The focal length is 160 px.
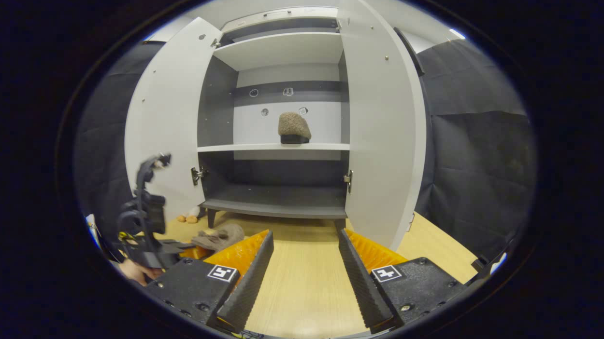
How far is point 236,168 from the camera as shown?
69.0 centimetres

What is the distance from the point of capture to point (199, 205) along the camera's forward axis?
418 mm

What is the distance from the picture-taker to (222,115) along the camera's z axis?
0.549 m

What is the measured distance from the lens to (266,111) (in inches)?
24.74

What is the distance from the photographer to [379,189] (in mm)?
190

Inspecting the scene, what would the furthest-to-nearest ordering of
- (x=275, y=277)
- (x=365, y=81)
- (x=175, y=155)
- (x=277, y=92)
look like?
(x=277, y=92)
(x=175, y=155)
(x=275, y=277)
(x=365, y=81)

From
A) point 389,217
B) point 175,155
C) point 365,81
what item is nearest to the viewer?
point 389,217

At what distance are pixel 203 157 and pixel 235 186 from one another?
0.681ft

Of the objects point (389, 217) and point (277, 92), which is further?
point (277, 92)

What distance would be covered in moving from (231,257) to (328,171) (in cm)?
58.4

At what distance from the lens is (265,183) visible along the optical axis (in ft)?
2.142

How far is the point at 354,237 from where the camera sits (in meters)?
0.122

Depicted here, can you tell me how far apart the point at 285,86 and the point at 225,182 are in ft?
1.791

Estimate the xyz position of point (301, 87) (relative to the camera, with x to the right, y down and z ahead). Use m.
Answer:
(-0.003, -0.407, 0.588)

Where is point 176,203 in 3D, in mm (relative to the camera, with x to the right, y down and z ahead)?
(-351, 103, 312)

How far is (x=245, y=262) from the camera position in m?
0.086

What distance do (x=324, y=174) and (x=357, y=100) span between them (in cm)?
42.1

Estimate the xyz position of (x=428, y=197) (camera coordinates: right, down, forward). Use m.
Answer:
(0.930, 0.227, 0.837)

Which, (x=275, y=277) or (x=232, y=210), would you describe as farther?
(x=232, y=210)

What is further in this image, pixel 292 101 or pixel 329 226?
pixel 292 101

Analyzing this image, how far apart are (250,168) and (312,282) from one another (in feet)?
1.898

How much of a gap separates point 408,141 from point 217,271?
19.2 cm

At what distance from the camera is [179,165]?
0.335 m
